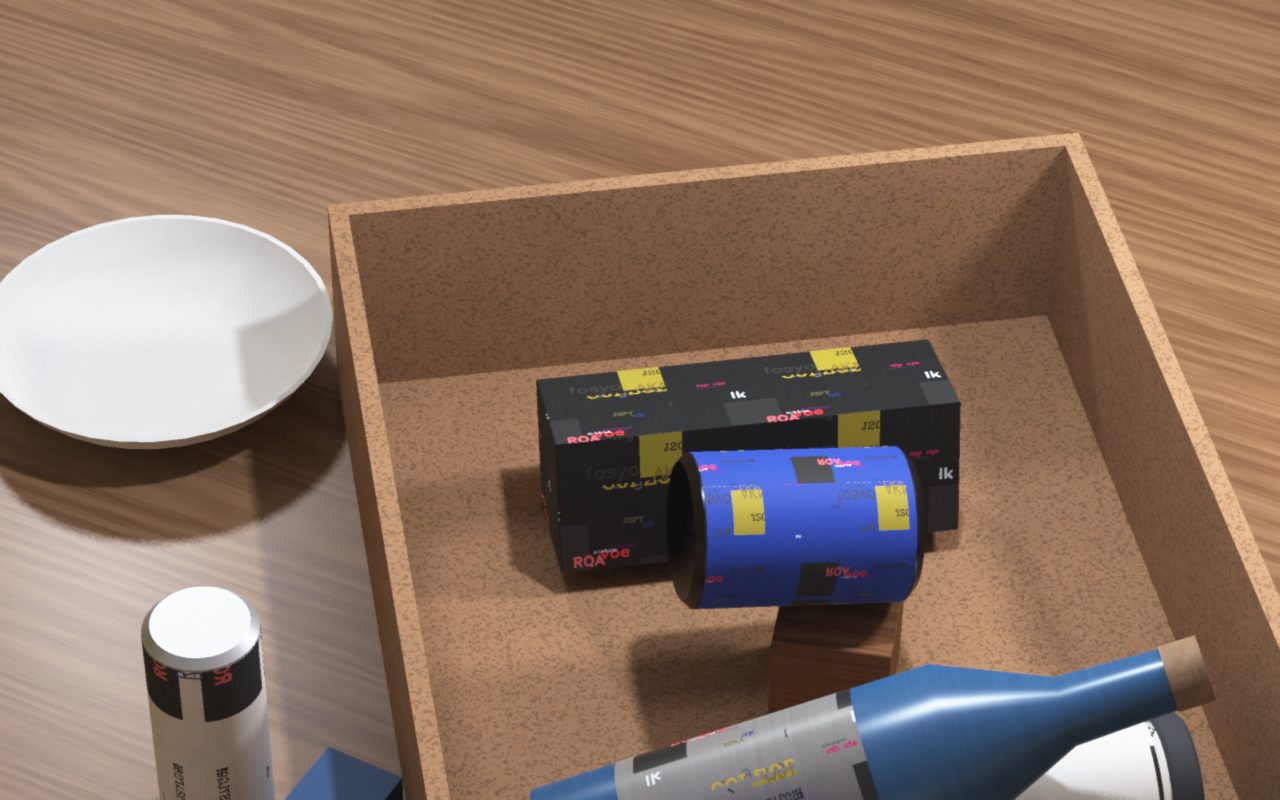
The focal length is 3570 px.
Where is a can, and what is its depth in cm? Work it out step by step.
Pixel: (795, 527)
Edge pixels: (667, 531), (924, 524)
Size in pixels = sqrt((924 - 667)^2 + (531 - 524)^2) = 257 px
True size ≈ 12.3 cm
Distance from the camera = focal length * true size / size in pixels = 3570 * 12.3 / 257 = 170.9 cm
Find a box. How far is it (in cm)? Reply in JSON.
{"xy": [730, 407], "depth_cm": 177.9}
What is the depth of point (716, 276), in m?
1.91
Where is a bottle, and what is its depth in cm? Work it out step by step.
Pixel: (910, 736)
Edge pixels: (578, 774), (1193, 707)
Size in pixels = sqrt((1193 - 578)^2 + (774 - 707)^2) = 619 px
True size ≈ 27.3 cm
Distance from the camera = focal length * true size / size in pixels = 3570 * 27.3 / 619 = 157.4 cm
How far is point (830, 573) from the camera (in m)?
1.66
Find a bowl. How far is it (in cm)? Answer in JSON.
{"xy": [159, 330], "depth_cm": 194.6}
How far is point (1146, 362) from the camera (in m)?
1.78
